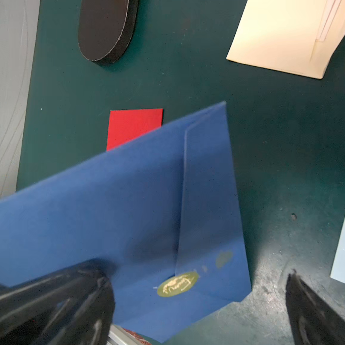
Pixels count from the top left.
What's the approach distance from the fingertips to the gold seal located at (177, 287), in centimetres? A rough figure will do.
3 centimetres
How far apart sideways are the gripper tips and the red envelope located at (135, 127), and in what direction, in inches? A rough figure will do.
left by 4 inches
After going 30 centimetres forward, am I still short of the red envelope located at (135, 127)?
no
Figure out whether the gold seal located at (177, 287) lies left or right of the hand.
left
